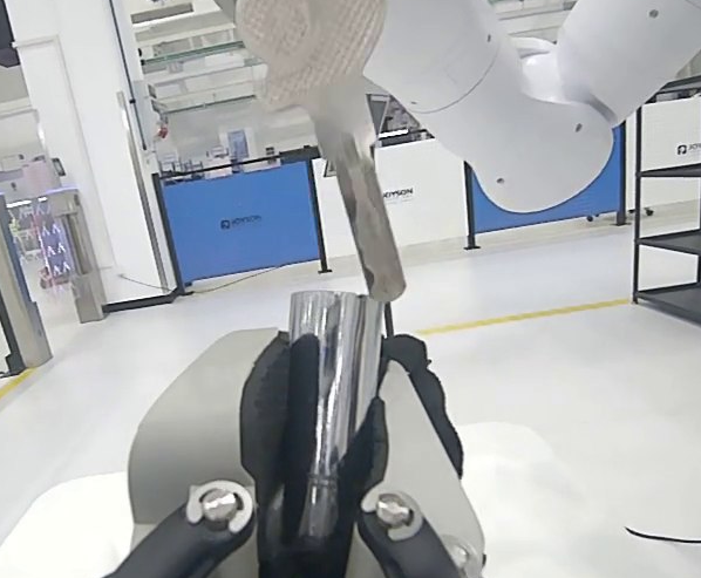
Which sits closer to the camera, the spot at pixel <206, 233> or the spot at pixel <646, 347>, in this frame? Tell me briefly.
The spot at pixel <646, 347> is nearer.
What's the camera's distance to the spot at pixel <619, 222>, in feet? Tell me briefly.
That's 17.7 feet.
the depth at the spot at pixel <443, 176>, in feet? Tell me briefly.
Its depth is about 17.5 feet.
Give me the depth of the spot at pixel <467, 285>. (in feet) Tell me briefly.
It's 13.5 feet away.
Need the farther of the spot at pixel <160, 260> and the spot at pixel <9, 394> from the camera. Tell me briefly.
It's the spot at pixel <160, 260>.
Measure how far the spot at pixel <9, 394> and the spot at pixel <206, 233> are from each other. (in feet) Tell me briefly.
That's roughly 8.7 feet.
